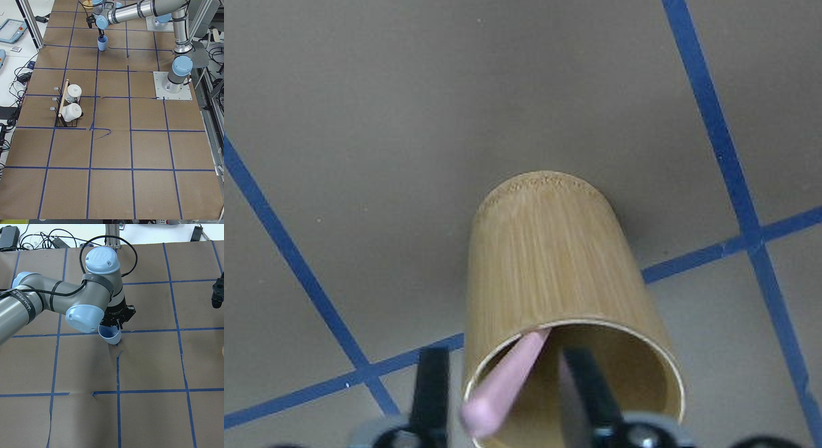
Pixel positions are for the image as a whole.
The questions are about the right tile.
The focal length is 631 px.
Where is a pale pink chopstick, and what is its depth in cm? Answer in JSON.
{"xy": [499, 390], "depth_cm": 17.8}
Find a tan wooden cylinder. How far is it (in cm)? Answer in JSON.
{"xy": [563, 256], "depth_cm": 25.0}
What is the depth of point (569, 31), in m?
0.302
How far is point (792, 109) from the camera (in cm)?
31.1
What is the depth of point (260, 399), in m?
0.395
